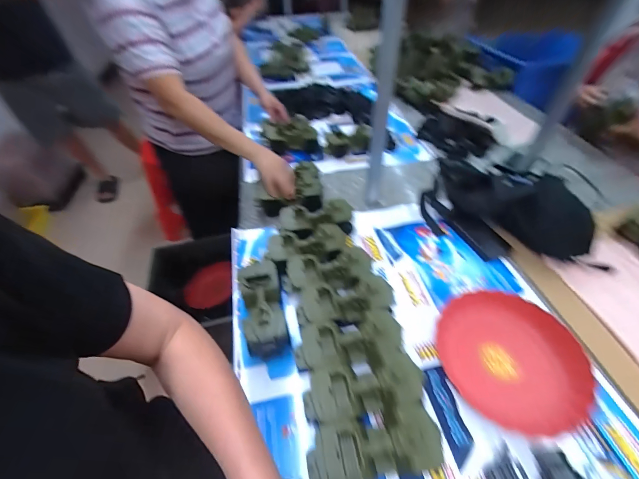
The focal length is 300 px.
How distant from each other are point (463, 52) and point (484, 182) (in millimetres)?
789

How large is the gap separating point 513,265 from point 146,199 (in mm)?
1958

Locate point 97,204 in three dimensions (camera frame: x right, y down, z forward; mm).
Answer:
(-1407, -224, 1907)

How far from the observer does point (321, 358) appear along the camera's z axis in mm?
491

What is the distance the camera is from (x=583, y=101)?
0.99 m

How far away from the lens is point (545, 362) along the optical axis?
1.705 ft

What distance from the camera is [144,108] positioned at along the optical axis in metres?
0.90

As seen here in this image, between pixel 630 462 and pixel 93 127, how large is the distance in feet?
7.59

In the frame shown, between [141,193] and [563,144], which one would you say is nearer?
[563,144]

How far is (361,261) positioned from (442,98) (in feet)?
3.32

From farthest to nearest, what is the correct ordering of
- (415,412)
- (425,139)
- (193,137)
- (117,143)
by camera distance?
(117,143) > (425,139) > (193,137) > (415,412)

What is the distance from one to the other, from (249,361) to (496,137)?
1.03m

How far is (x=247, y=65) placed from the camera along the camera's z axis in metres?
0.95

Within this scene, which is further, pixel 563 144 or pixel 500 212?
pixel 563 144

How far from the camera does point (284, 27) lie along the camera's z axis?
189.1 centimetres

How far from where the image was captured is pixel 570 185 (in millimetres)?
833

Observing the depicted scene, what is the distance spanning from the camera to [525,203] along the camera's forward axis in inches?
26.57

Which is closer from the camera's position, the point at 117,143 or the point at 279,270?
the point at 279,270

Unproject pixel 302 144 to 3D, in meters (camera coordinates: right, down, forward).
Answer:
(-0.057, -0.315, 0.994)

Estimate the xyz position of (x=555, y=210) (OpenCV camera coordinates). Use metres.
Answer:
(0.513, -0.063, 0.653)

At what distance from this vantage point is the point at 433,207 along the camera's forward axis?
0.78 meters

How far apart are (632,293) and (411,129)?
0.76m

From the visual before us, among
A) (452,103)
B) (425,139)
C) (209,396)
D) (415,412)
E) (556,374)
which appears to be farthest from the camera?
(452,103)
